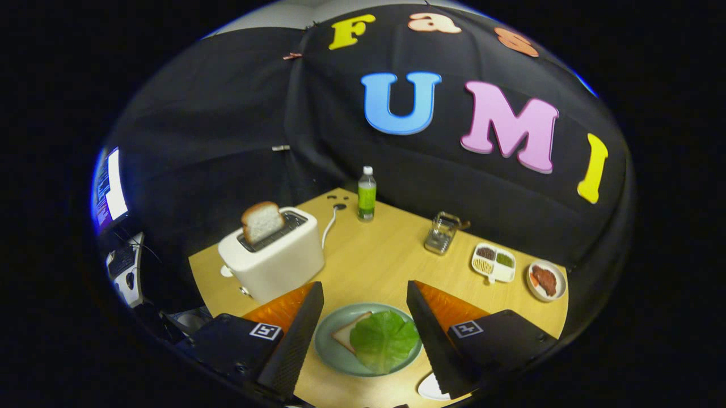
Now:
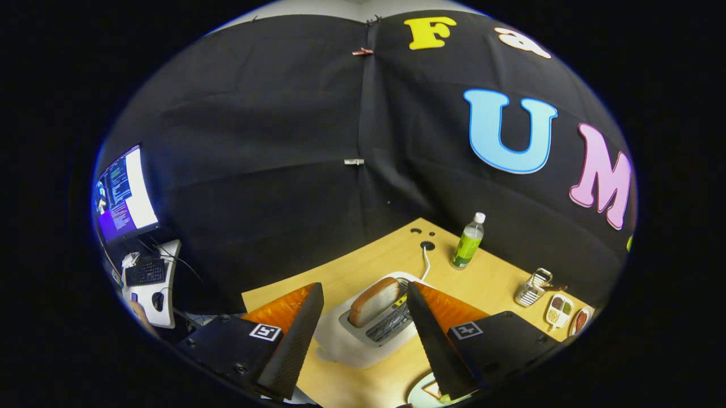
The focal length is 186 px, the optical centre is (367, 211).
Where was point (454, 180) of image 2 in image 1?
[359, 151]
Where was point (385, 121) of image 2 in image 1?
[305, 110]
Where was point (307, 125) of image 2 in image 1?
[240, 121]
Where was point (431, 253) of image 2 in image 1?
[342, 211]
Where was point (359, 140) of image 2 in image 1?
[285, 130]
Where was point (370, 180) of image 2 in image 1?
[296, 162]
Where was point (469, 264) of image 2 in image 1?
[374, 217]
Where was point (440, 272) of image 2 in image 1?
[347, 225]
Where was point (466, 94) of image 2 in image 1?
[363, 79]
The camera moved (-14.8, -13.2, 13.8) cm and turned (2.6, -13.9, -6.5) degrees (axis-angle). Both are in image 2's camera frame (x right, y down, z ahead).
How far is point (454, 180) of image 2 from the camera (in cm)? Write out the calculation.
Same point in image 1: (359, 151)
Lens distortion: too large to triangulate
Depth ≈ 67.0 cm
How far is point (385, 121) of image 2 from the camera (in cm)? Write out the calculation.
Same point in image 1: (305, 110)
Lens distortion: too large to triangulate
Depth ≈ 80.7 cm
